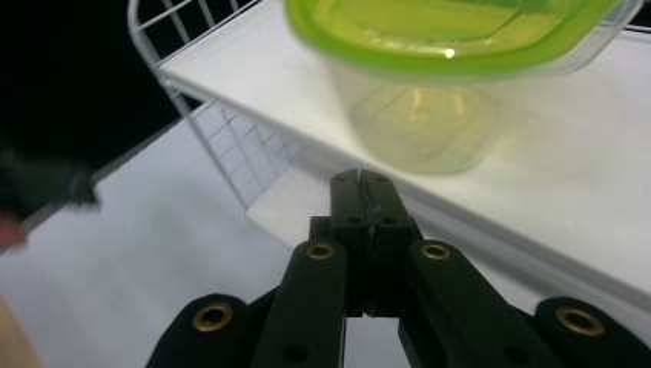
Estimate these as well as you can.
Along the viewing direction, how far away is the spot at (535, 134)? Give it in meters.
The spot at (535, 134) appears at a camera distance of 0.151 m.
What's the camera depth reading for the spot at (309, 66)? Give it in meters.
The distance from the camera to the spot at (309, 66) is 0.206 m.
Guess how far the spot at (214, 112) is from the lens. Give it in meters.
Looking through the camera, the spot at (214, 112) is about 0.522 m away.
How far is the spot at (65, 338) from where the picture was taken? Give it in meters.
The camera sees the spot at (65, 338) at a depth of 0.334 m.
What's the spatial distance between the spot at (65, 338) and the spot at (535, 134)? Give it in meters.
The direct distance between the spot at (65, 338) and the spot at (535, 134) works out to 0.440 m.
